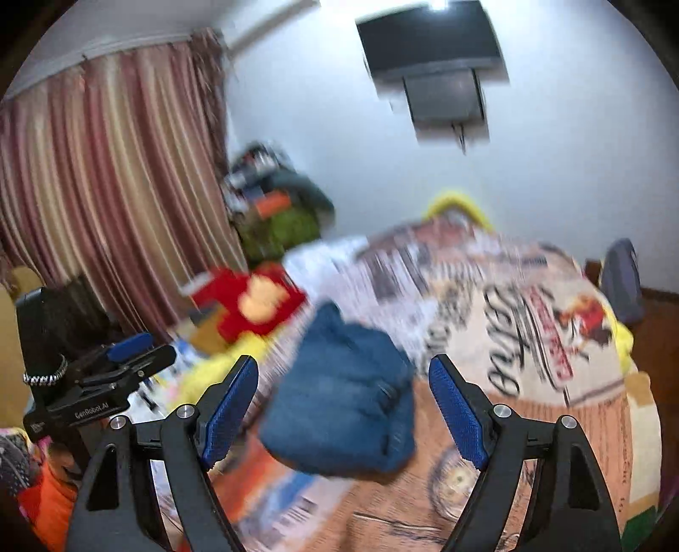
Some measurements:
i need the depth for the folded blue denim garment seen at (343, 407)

around 33.3 cm

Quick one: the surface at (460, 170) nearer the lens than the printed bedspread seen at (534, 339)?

no

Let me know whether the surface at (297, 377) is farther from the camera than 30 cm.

yes

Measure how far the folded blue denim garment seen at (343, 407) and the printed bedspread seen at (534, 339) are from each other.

around 35.5 cm

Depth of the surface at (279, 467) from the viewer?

around 33.7 cm

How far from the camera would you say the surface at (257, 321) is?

around 70.5 cm

